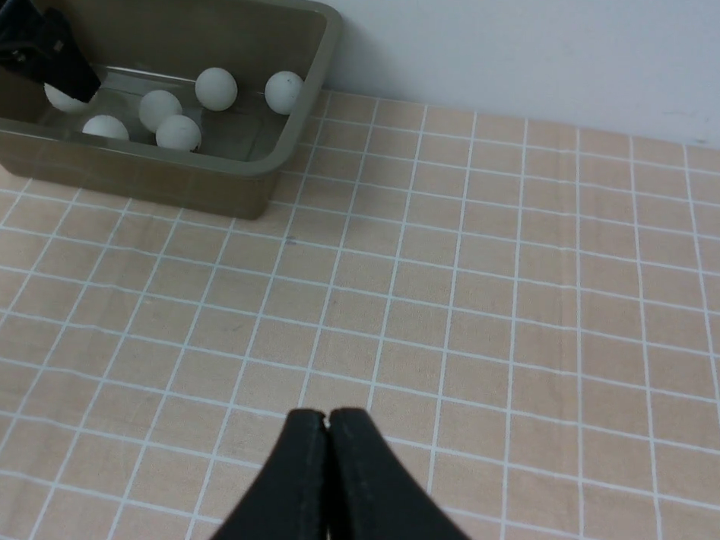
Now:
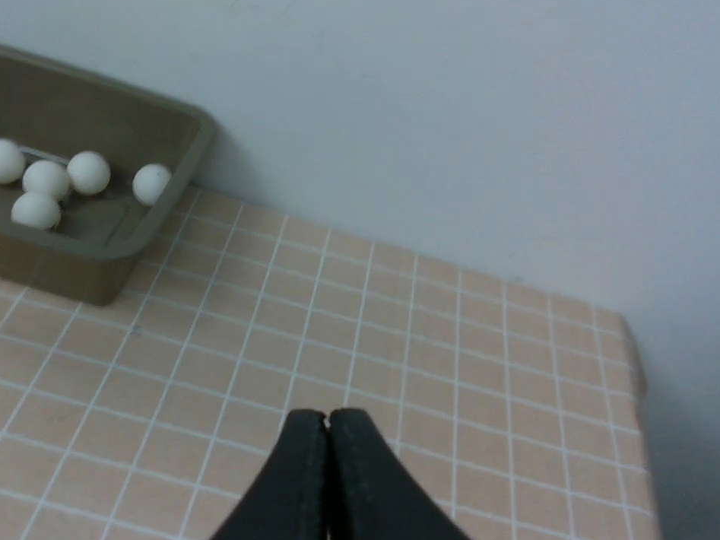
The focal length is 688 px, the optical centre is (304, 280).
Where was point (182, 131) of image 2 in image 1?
[309, 30]
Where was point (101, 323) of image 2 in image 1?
[256, 236]
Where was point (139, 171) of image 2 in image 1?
[269, 80]
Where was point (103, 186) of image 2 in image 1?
[232, 100]
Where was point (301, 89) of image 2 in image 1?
out of view
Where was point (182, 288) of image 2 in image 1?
[329, 193]
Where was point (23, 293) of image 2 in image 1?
[180, 215]
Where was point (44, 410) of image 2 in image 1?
[217, 323]
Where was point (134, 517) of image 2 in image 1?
hidden
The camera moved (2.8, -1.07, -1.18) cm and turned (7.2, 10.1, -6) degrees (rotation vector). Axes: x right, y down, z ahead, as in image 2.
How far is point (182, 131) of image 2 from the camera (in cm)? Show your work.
Match in image 1: (309, 30)
Lens distortion: small
With the camera's turn undone = (309, 30) rotated by (-7.2, -10.1, 6) degrees = (210, 118)
Disparity in x = 210 - 182 = 28 px
Pixels from centre = 210 - 304 = -94 px
Depth = (focal length · move right - pixels from centre · move ahead) / disparity = (688 · 2.8 - (-94) · (-1.18)) / 28 = (1926.4 - 110.92) / 28 = 1815.48 / 28 = 64.8 cm
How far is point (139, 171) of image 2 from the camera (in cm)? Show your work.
Match in image 1: (269, 80)
Lens distortion: small
With the camera's turn undone = (269, 80) rotated by (-7.2, -10.1, 6) degrees = (165, 159)
Disparity in x = 165 - 139 = 26 px
Pixels from centre = 165 - 304 = -139 px
Depth = (focal length · move right - pixels from centre · move ahead) / disparity = (688 · 2.8 - (-139) · (-1.18)) / 26 = (1926.4 - 164.02) / 26 = 1762.38 / 26 = 67.8 cm
